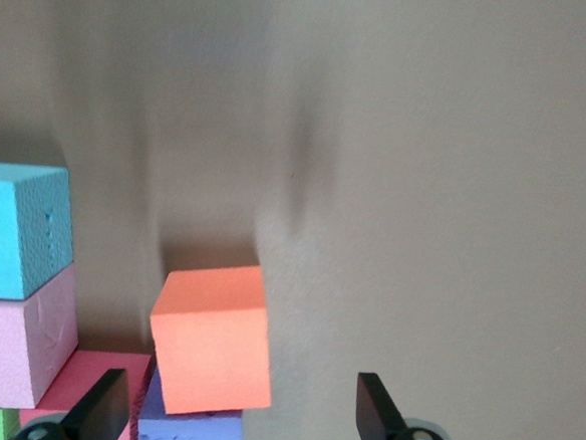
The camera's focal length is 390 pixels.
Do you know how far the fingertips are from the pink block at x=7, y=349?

12.5 centimetres.

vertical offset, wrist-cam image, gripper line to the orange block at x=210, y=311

Up 3.0 centimetres.

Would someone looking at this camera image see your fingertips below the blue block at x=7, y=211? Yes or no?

Yes.

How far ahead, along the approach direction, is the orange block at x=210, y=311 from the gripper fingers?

1.8 centimetres.

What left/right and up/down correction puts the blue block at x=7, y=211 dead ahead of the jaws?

Left 10.9 centimetres / up 7.6 centimetres.

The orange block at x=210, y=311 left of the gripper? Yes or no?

Yes.

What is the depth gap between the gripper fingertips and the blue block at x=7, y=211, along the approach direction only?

1.9 centimetres.

